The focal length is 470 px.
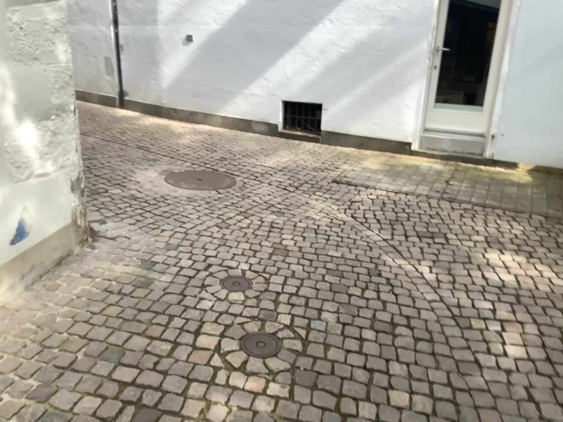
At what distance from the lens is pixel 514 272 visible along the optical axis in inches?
126

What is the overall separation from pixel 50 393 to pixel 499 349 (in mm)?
2110

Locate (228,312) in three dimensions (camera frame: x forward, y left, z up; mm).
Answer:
(2533, 261, -548)

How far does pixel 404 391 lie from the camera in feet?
6.70

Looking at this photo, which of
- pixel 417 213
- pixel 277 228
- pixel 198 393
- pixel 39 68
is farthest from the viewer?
pixel 417 213

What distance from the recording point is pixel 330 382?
2053 millimetres

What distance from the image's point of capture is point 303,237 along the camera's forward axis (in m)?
3.63

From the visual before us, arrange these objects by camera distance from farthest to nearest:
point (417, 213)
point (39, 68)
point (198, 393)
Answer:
1. point (417, 213)
2. point (39, 68)
3. point (198, 393)

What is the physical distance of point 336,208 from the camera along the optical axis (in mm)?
4297

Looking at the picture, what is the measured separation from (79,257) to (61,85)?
1061mm

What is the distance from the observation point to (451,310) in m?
2.72

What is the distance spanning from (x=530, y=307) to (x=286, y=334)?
4.97 ft

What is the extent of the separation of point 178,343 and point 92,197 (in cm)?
222

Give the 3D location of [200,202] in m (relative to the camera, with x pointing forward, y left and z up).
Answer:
(4.20, 0.69, 0.08)

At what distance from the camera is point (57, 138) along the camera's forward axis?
8.90ft

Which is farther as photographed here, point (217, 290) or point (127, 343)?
point (217, 290)

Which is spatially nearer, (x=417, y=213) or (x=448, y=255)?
(x=448, y=255)

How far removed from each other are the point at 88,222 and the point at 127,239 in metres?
0.40

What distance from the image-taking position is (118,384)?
196 centimetres

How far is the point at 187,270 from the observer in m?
2.94

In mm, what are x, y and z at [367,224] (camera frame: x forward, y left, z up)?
(3980, -772, -111)

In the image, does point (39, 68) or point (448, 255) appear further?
point (448, 255)

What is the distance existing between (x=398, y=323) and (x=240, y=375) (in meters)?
0.97
